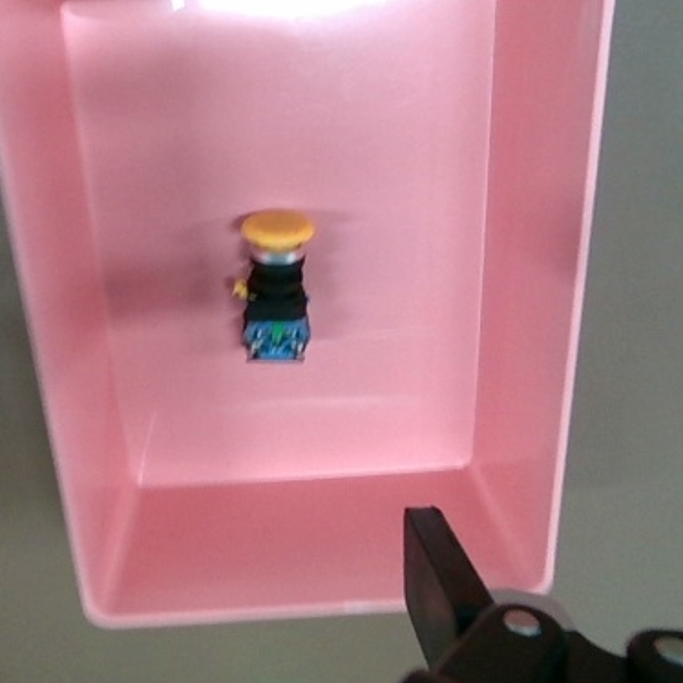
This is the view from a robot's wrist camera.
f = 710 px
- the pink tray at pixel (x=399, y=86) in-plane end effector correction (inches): 3.7 to the right, 5.0 up
